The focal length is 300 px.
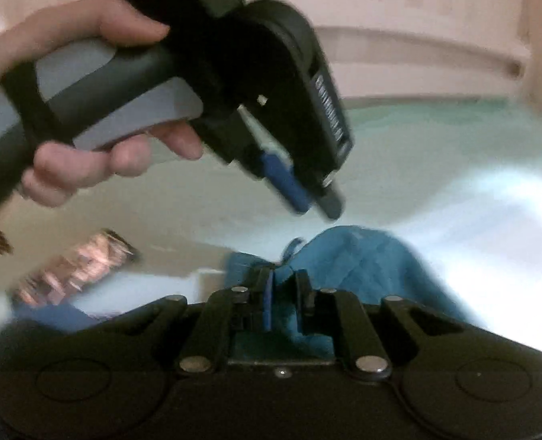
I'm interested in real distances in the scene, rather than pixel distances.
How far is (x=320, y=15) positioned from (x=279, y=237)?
0.450 metres

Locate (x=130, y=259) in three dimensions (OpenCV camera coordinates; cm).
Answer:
(-15.1, 4.3, 29.5)

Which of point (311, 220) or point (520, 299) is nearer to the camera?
point (520, 299)

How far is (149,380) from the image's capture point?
0.168 feet

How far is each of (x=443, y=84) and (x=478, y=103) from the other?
0.189 m

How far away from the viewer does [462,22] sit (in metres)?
0.544

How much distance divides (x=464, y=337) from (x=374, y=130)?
1.877 ft

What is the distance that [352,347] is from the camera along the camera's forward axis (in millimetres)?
61

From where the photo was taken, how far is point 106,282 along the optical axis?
0.268 m

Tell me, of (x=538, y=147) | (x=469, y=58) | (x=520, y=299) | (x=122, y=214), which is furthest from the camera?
(x=469, y=58)

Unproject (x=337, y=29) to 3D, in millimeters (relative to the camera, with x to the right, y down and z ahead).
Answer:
(130, -390, 510)

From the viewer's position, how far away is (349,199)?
1.204ft

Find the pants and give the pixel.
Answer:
(346,262)

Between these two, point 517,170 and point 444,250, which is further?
point 517,170

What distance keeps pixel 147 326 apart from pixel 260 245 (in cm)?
23.5

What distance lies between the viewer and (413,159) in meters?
0.459

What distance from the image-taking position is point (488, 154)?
0.472 meters

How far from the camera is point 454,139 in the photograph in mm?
530
